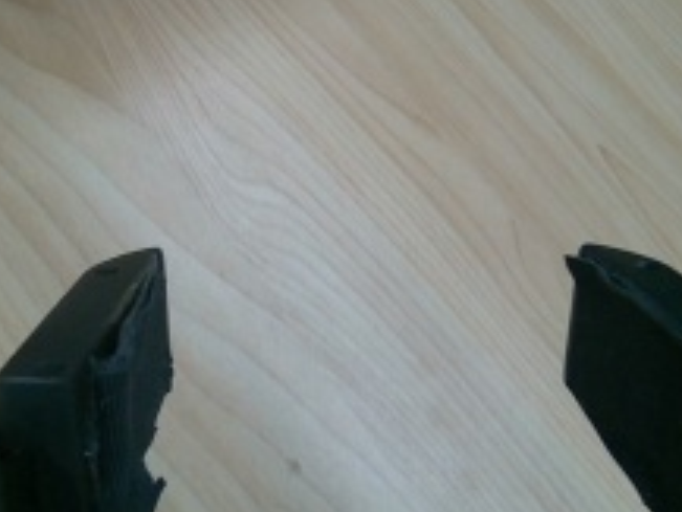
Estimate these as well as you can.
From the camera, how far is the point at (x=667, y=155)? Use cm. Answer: The point at (x=667, y=155) sits about 29.8 cm away.
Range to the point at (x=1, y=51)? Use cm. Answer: 23.0 cm from the camera.
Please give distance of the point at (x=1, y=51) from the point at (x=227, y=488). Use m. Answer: It's about 0.165 m.
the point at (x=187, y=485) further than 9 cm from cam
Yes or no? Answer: Yes.
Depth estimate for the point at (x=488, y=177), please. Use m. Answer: Estimated at 0.265 m.
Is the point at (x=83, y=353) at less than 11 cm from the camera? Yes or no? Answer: Yes.
